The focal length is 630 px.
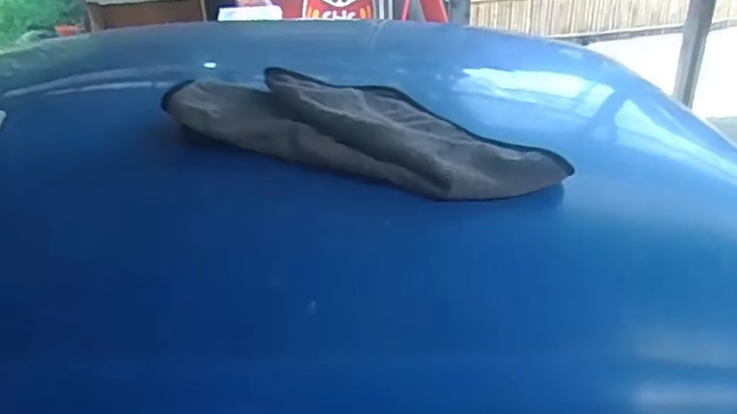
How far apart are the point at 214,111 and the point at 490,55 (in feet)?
1.581

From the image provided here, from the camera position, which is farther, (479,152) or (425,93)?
(425,93)

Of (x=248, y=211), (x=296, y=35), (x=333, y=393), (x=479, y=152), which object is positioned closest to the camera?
(x=479, y=152)

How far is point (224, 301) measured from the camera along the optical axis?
69.1cm

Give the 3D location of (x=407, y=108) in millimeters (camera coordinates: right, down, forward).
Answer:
(39, -100, 636)

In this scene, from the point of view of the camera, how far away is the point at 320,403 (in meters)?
0.777

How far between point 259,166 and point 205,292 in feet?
0.511

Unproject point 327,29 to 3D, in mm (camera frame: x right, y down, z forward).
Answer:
(-61, -263, 928)

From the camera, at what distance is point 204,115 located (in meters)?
0.559

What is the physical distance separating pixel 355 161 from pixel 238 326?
28.1cm

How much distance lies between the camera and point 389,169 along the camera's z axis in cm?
54.1

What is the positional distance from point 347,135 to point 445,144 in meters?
0.086

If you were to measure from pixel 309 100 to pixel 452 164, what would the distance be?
142 mm

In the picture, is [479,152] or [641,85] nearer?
[479,152]

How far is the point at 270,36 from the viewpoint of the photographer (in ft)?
2.877

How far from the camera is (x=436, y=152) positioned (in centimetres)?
52.7

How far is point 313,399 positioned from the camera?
0.770 m

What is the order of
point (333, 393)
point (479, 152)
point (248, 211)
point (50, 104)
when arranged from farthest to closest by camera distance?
1. point (333, 393)
2. point (248, 211)
3. point (50, 104)
4. point (479, 152)

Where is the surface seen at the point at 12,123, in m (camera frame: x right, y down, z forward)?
(-0.343, -0.081, 0.605)

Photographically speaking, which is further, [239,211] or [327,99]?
[239,211]

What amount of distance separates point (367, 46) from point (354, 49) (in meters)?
0.021

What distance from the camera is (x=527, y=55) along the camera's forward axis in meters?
0.904

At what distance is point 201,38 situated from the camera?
2.716 ft
